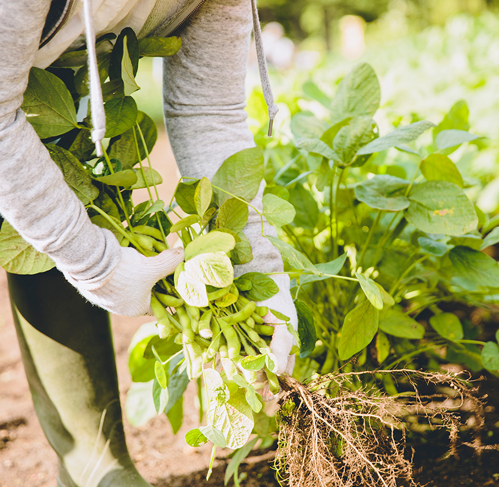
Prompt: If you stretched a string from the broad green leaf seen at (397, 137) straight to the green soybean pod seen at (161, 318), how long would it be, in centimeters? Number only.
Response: 39.7

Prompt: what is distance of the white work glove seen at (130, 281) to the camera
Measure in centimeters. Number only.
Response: 77.1

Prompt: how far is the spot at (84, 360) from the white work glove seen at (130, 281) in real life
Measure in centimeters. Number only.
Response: 23.4

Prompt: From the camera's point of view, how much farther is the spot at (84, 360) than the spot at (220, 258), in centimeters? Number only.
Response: 21.2

